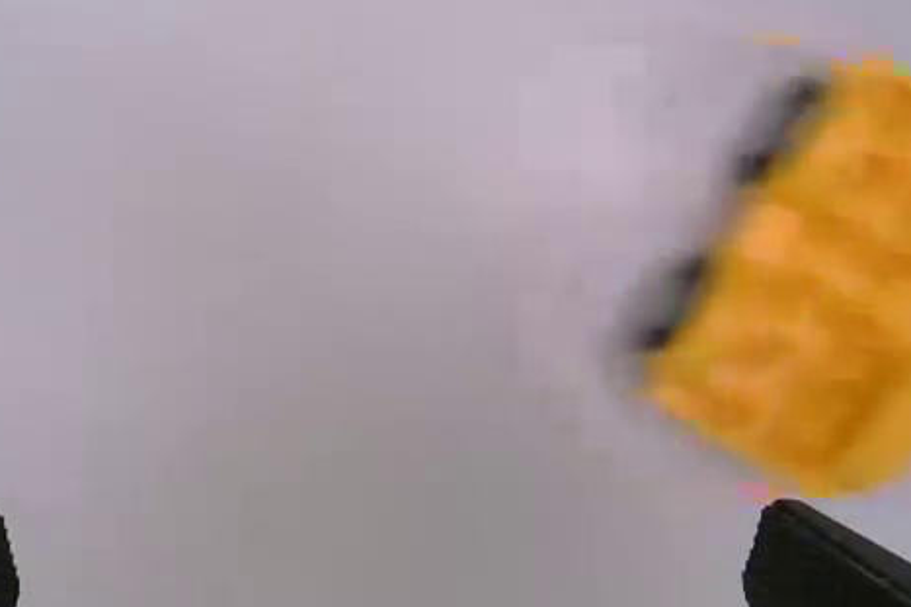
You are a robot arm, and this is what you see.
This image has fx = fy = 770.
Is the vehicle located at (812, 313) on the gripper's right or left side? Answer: Right.
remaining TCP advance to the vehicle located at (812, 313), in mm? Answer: 80 mm.
